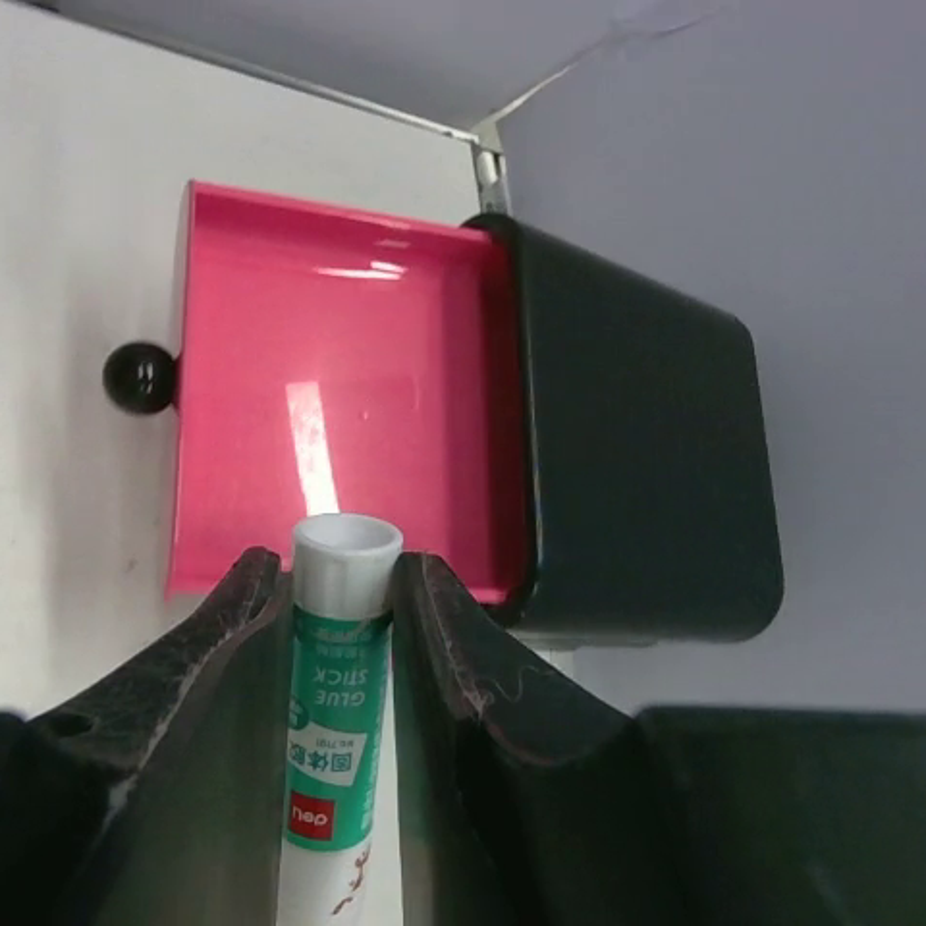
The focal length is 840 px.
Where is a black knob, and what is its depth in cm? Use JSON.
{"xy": [139, 367], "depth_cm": 32.6}
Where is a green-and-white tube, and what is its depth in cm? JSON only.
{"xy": [350, 544], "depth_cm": 12.4}
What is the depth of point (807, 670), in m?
0.482
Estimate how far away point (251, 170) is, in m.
0.527
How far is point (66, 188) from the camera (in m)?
0.451
